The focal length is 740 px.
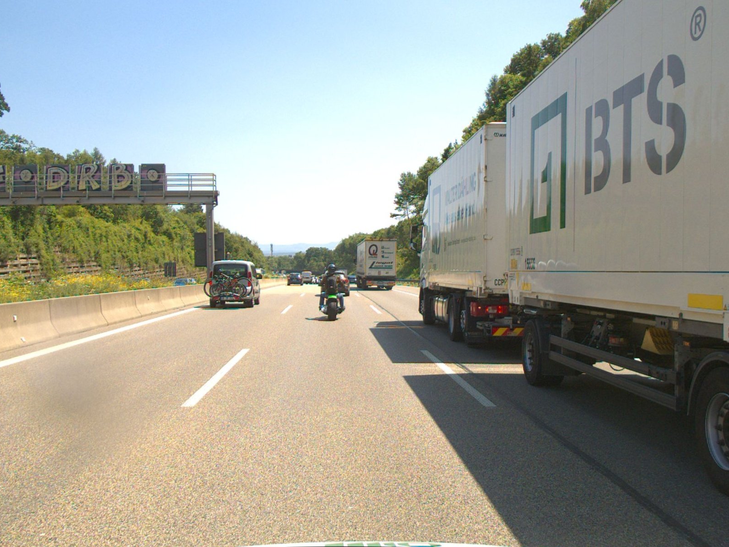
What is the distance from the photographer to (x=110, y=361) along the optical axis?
39.8ft

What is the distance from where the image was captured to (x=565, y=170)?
8722 millimetres

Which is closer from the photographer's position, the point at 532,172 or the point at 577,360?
the point at 577,360

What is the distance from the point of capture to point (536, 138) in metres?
9.98

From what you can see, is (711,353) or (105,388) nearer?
(711,353)

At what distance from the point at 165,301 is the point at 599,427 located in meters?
21.7

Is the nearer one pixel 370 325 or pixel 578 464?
pixel 578 464

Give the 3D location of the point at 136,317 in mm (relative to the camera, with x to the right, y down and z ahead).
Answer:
(-6915, 1256, 22068)

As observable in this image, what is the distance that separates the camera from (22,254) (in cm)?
6995

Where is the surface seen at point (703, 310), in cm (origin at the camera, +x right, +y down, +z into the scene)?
(257, 27, 565)

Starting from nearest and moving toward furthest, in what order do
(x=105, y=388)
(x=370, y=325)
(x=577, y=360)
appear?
(x=577, y=360), (x=105, y=388), (x=370, y=325)

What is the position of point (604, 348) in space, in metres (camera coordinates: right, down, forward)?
(2.92, 0.87, 9.05)

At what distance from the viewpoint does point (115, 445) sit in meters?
6.27

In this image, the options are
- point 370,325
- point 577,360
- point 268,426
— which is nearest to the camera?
point 268,426

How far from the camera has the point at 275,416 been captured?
762 centimetres

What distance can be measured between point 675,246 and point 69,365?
924cm

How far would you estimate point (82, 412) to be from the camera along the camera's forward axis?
767 centimetres

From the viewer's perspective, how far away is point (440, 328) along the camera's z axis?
19.5m

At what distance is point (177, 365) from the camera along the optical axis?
11.7m

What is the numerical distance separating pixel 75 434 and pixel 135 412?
98cm

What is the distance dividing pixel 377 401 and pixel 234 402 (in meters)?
1.67

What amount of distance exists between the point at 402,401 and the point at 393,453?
240 centimetres

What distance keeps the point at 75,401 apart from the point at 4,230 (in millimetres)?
66152
